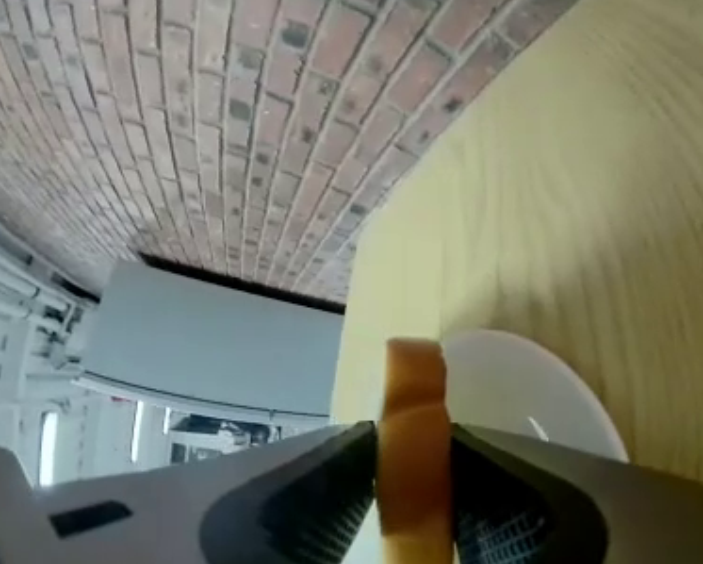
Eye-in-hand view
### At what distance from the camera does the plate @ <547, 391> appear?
about 0.086m

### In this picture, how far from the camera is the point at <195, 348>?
about 1.203m

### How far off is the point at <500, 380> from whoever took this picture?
about 0.111m

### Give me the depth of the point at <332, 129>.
about 0.497m

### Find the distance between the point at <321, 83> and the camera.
about 0.410m

